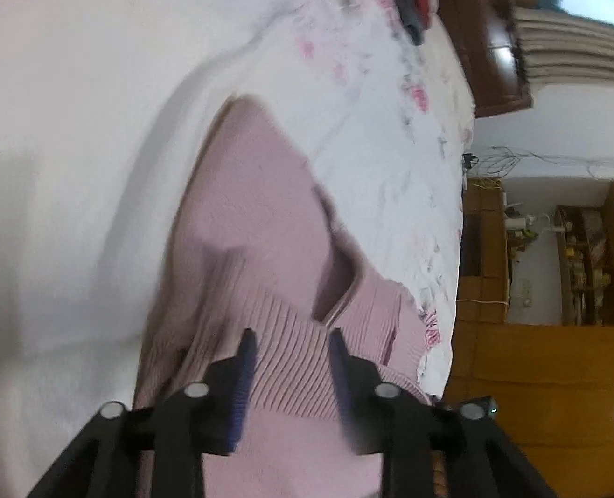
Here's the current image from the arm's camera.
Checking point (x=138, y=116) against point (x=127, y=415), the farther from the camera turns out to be point (x=138, y=116).
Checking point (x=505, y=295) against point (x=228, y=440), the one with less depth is point (x=228, y=440).
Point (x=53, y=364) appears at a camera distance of 73 millimetres.
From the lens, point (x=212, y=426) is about 63 millimetres away.
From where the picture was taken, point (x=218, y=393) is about 71 millimetres away.
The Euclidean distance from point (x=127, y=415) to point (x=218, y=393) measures 28 millimetres.
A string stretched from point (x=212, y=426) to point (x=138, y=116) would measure 131 millimetres.
